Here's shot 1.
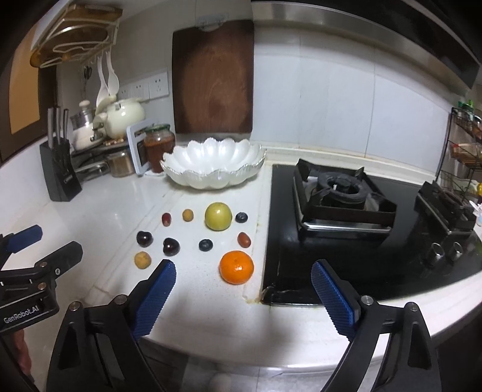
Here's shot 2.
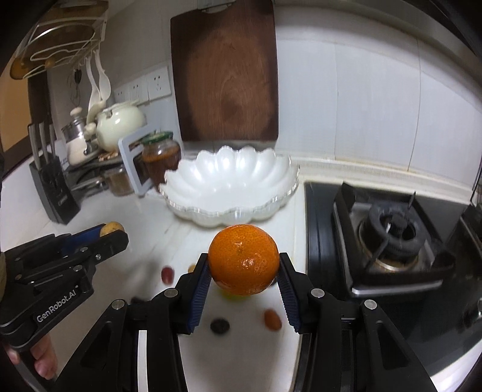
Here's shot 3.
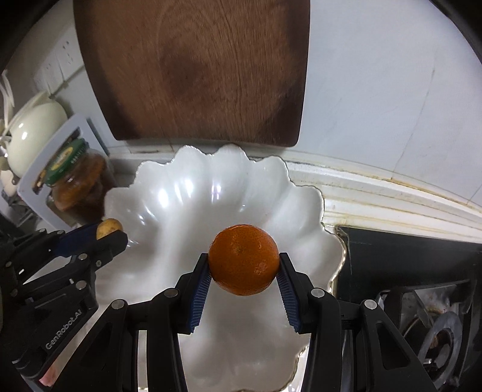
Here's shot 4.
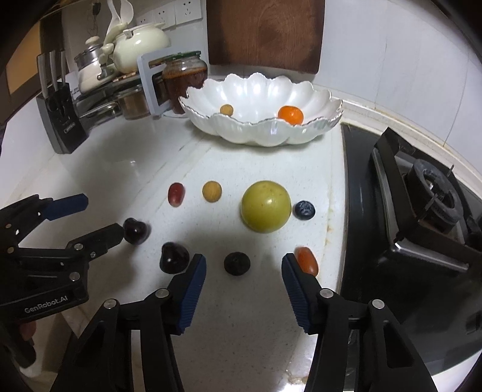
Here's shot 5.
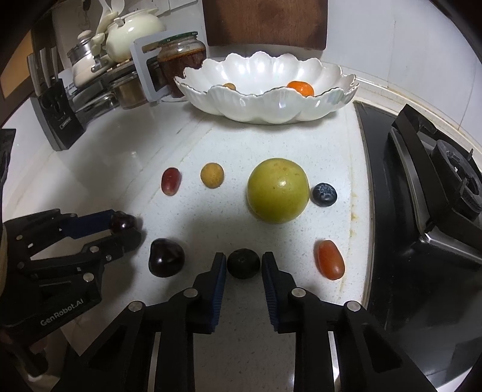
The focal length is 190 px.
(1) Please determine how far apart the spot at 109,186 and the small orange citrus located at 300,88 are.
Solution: Approx. 11.8 inches
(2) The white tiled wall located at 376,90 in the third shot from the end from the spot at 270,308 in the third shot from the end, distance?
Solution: Approx. 9.9 inches
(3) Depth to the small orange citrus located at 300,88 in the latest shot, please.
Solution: Approx. 8.8 inches
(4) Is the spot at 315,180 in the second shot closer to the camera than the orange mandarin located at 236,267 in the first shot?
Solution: No
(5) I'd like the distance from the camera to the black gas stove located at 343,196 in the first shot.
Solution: Approx. 12.6 inches
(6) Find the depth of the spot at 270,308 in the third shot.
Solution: Approx. 6.6 inches
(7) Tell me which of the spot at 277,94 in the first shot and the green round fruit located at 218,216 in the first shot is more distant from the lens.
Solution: The spot at 277,94 in the first shot
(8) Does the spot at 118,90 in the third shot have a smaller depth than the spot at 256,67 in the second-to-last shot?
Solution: Yes
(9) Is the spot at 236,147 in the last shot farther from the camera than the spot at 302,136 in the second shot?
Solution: No
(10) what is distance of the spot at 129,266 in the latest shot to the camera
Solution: Approx. 5.3 inches
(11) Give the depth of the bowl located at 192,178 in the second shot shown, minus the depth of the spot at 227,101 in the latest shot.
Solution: 10.5 inches
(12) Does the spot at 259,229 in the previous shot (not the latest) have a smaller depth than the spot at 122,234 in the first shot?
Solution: Yes
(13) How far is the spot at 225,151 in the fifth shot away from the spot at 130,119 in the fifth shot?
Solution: Approx. 11.2 inches
